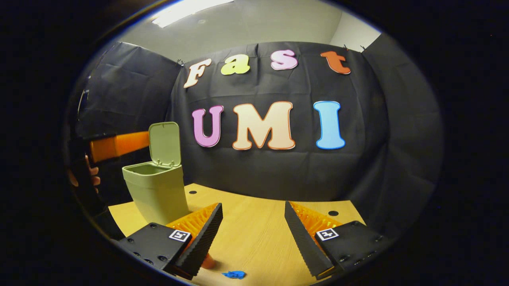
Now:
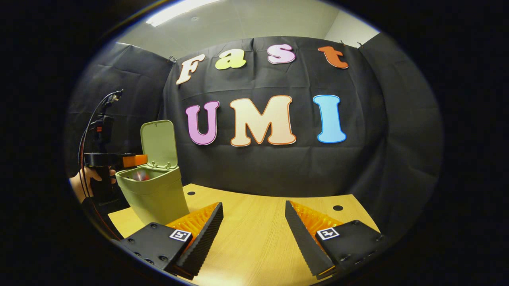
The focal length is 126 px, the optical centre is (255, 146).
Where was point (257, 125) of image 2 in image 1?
[258, 130]
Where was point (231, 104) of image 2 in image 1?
[234, 109]
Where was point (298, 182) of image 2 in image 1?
[295, 186]
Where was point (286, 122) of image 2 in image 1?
[286, 128]
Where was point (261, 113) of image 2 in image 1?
[262, 118]
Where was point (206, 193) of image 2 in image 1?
[206, 193]
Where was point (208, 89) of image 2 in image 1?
[214, 94]
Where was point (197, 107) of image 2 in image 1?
[203, 110]
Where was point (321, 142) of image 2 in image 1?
[320, 147]
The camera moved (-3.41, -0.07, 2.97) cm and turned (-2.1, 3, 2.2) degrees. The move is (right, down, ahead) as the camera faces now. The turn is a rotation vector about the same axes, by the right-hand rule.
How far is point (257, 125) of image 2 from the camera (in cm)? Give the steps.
In image 1: (258, 130)
Lens distortion: small
With the camera's turn undone = (258, 130) rotated by (2.1, -3, -2.2) degrees = (251, 125)
Parallax in x = 251 - 257 = -6 px, too small to triangulate
Depth ≈ 68.8 cm
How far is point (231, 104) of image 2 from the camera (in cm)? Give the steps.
In image 1: (234, 109)
Lens distortion: too large to triangulate
Depth ≈ 71.3 cm
